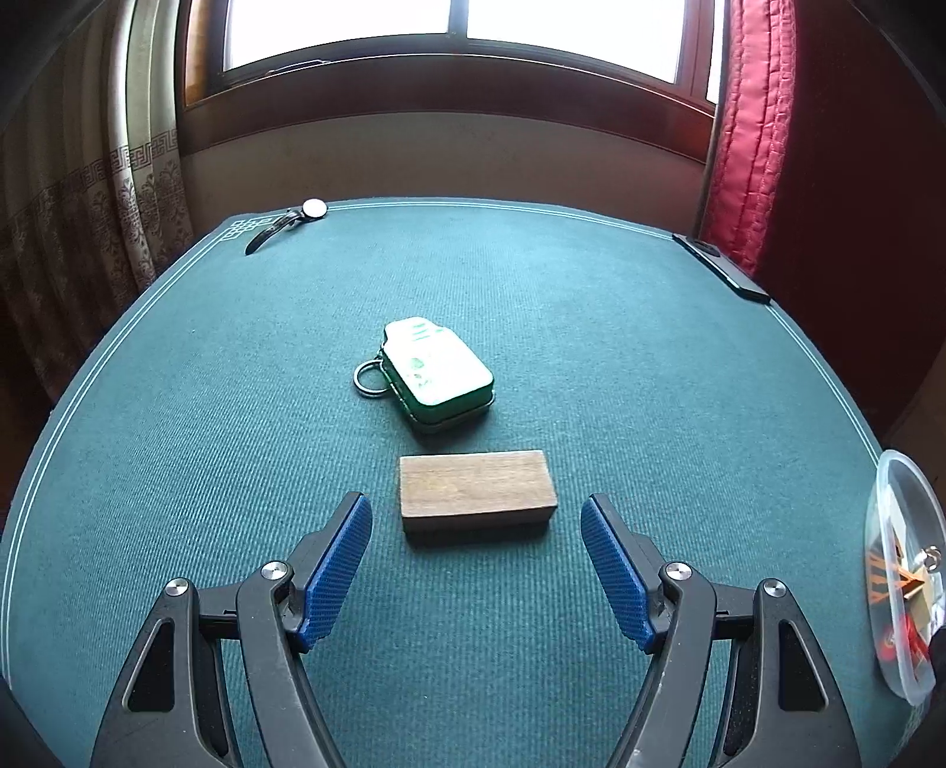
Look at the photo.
<question>To reach the dark phone starting at the wristwatch, which would be the wrong way to move in the image, left or right?
(A) right (B) left</question>
<answer>(B)</answer>
<question>In a depth visualization where nearer surfaces are drawn brighter, which would appear darker, the dark phone or the brown wooden block @ (476, 491)?
(A) the brown wooden block (B) the dark phone</question>
<answer>(B)</answer>
<question>If the lens is focused on the brown wooden block @ (476, 491), should I tell the photographer to turn the focus nearer or farther to sharpen the dark phone?
(A) nearer (B) farther</question>
<answer>(B)</answer>
<question>If the arms must not cross, with one working from the image's left and the other from its right, which object goes to the right arm, the dark phone or the brown wooden block @ (476, 491)?
(A) the dark phone (B) the brown wooden block</question>
<answer>(A)</answer>
<question>If the wristwatch is pushed straight away from the brown wooden block @ (476, 491), which way does the wristwatch slide in the image, left or right?
(A) right (B) left</question>
<answer>(B)</answer>
